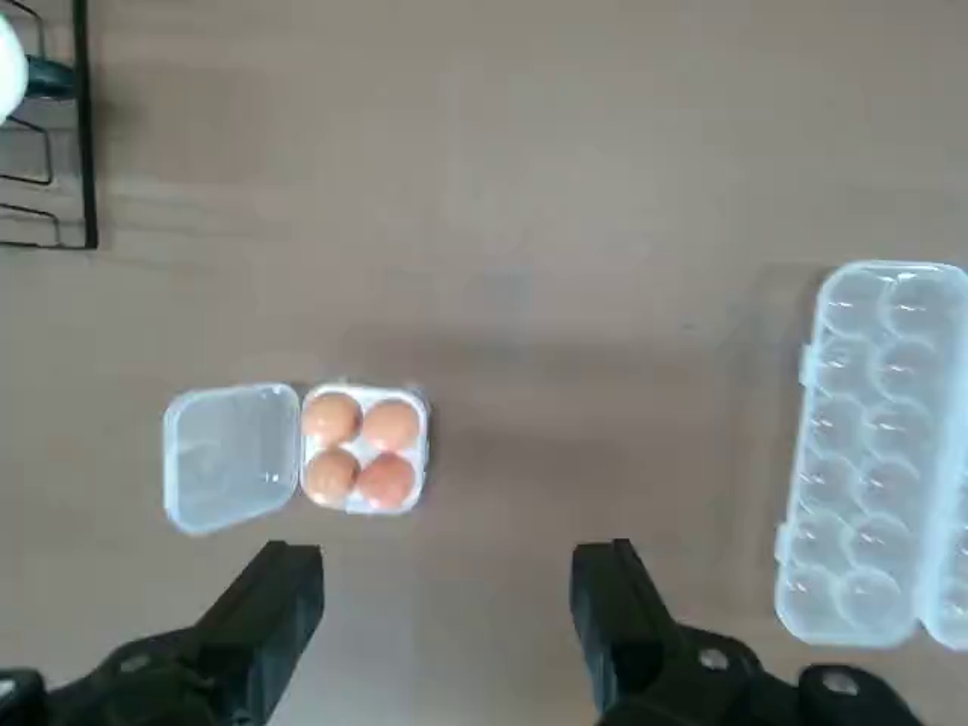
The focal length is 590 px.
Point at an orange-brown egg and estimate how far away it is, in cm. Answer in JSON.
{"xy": [384, 483], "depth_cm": 45.7}
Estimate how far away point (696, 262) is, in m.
0.47
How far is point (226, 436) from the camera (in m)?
0.45
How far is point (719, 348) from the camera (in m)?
0.47
